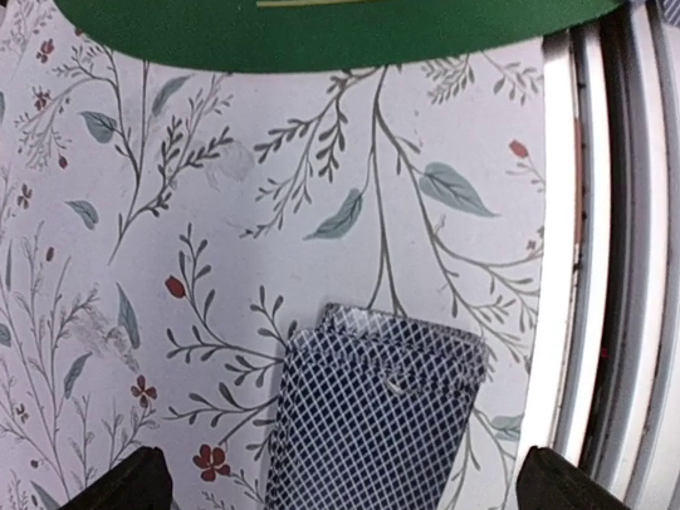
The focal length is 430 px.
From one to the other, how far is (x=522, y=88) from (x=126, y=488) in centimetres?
18.8

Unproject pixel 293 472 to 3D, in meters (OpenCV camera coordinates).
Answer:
(-0.017, 0.081, 0.145)

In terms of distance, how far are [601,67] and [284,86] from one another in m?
0.141

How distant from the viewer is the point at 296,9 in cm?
17.2

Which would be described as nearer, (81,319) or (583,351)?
(583,351)

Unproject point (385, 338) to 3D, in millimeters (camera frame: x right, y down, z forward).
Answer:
(16, 29, 148)

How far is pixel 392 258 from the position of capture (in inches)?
6.46

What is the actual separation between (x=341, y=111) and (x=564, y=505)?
0.156 meters

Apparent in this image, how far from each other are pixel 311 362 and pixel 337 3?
152mm

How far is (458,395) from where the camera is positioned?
0.136m

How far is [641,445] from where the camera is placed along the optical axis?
0.469 feet

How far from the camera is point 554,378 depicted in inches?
5.94

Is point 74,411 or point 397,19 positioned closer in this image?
point 397,19

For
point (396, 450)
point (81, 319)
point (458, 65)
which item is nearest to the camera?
point (396, 450)

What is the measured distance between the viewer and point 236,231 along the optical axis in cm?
17.5

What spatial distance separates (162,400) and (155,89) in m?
0.147

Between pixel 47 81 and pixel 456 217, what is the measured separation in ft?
0.785

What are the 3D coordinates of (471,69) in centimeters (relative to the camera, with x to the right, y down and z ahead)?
(5.5, -7.7, 16.1)

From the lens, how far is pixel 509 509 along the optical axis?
0.498ft

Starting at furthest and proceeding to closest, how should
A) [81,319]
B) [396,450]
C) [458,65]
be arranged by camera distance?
[81,319]
[458,65]
[396,450]

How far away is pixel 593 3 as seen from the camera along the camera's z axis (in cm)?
14.9

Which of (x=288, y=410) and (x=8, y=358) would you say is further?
(x=8, y=358)

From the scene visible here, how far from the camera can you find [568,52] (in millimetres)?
156
